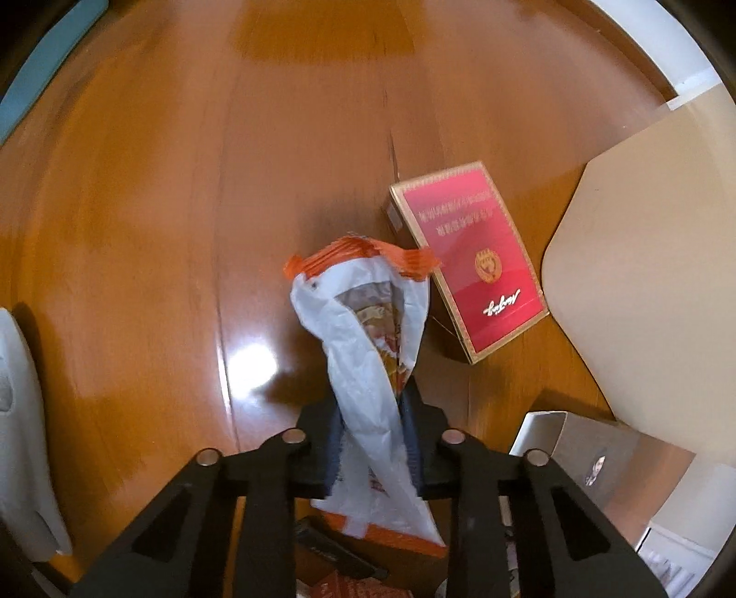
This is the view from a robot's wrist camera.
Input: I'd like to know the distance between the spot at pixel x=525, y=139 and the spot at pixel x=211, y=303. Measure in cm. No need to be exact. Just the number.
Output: 22
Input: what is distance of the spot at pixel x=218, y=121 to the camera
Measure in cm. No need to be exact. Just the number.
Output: 12
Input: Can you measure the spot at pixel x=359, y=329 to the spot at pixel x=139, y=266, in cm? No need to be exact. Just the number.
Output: 12
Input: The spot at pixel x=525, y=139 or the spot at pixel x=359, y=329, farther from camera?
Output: spot at pixel x=525, y=139
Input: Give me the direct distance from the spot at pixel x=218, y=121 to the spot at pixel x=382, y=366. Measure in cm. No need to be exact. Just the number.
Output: 16
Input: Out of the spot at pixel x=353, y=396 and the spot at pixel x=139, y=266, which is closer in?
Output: spot at pixel x=353, y=396
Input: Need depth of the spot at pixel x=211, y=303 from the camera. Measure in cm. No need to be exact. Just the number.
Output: 12
